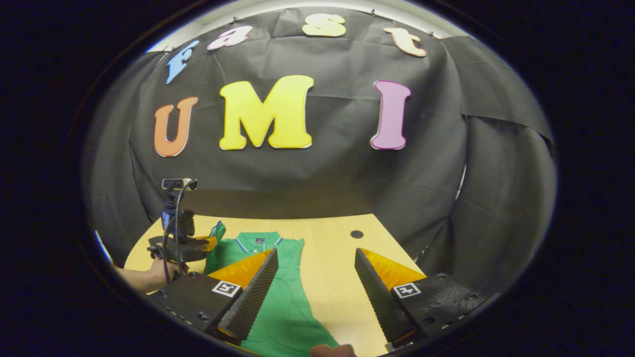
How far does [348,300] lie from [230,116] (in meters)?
0.746

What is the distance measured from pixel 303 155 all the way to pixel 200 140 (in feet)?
1.393

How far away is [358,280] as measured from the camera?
14.19 inches

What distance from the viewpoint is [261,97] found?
460mm

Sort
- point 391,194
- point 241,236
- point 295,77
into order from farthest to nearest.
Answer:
point 391,194
point 241,236
point 295,77

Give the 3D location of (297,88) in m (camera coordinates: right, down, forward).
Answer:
(-0.075, -0.375, 0.464)

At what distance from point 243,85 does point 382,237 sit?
849 mm

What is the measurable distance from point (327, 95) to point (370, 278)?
58.0cm

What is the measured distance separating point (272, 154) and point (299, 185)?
0.534 ft

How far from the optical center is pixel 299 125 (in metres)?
0.511

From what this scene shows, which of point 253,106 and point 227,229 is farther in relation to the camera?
point 227,229

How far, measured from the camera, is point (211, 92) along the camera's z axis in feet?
1.380

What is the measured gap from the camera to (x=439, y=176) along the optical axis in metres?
0.591

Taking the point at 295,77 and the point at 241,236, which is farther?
the point at 241,236

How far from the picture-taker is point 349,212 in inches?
28.19

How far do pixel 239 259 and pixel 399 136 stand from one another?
0.754m

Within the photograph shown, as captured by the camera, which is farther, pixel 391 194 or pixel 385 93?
pixel 391 194

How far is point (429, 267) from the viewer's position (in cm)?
60.3

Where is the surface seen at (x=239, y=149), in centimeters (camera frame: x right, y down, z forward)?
(-28.4, -13.4, 51.4)

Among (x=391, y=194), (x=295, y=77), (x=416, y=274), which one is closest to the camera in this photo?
(x=416, y=274)

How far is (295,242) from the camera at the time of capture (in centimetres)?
52.8

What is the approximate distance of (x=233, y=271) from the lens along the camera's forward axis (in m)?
0.090

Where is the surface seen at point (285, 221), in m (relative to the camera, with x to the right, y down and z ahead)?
(-0.144, 0.191, 0.663)
